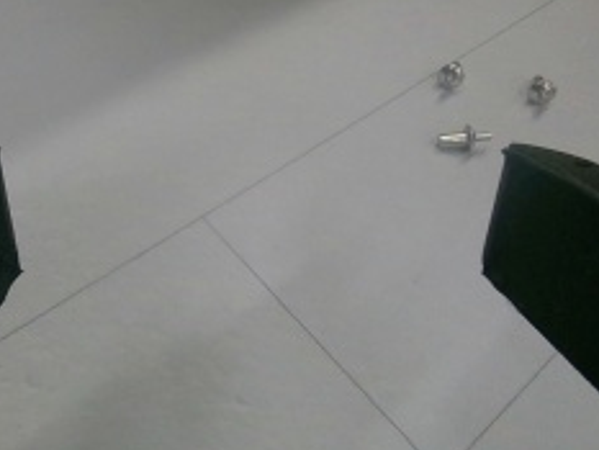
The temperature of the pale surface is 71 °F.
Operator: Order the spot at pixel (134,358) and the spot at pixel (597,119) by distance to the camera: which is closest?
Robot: the spot at pixel (134,358)
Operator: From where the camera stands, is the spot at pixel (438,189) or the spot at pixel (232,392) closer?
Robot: the spot at pixel (232,392)
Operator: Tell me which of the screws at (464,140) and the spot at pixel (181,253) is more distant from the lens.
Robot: the screws at (464,140)
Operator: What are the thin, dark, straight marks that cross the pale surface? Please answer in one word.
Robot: Lines
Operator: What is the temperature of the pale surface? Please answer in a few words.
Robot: 71 °F
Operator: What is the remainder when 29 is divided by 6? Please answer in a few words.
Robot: The remainder is 5.
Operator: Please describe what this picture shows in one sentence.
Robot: The picture shows three small, shiny metal parts lying on a pale, lined surface, with a black gripper finger at each side.
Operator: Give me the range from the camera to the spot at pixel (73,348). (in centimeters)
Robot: 13.8 centimetres
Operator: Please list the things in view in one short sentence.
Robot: There are three small metal parts, two black gripper fingers, and a pale surface with thin lines.
